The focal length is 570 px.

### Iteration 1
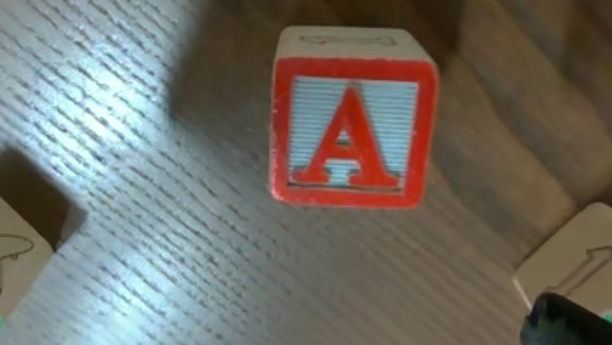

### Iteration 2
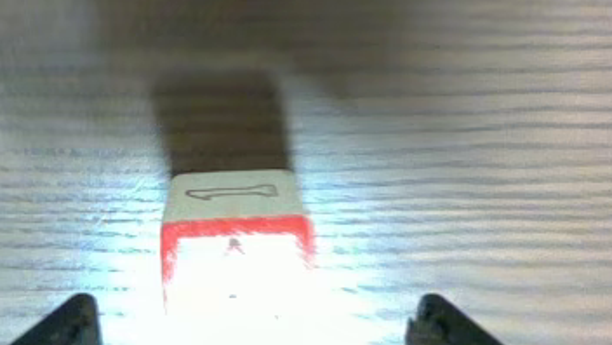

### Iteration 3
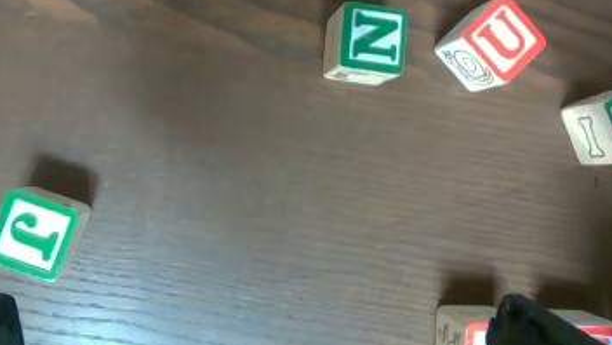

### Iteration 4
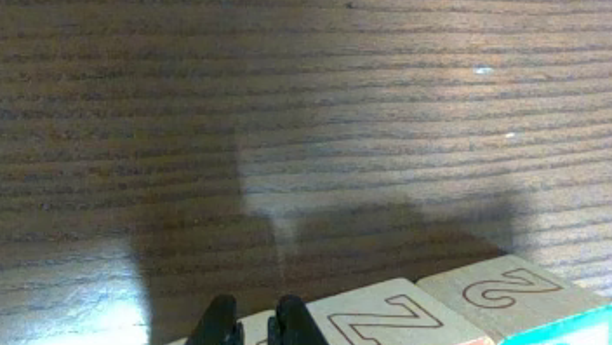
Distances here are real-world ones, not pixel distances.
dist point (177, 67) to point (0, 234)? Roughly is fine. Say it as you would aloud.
Forty-six millimetres.
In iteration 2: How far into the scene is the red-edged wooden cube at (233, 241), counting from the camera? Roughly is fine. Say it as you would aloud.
One hundred nine millimetres.
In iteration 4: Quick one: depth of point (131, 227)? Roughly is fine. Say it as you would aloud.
One hundred eleven millimetres.
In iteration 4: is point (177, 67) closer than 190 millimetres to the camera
Yep.
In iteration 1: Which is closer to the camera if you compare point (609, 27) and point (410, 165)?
Point (410, 165).
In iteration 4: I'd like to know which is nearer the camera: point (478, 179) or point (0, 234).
Point (0, 234).
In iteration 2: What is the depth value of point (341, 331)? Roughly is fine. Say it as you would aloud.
One hundred fifty-five millimetres.
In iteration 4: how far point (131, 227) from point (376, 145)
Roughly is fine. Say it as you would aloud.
Fifty-six millimetres.
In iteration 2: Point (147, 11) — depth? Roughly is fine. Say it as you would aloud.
One hundred twenty-three millimetres.
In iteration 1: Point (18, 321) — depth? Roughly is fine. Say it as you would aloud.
One hundred sixty-four millimetres.
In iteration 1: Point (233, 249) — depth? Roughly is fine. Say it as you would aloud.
One hundred fifty-three millimetres.
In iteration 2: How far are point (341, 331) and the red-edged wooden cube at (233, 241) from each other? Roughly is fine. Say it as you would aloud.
Fifty-nine millimetres.
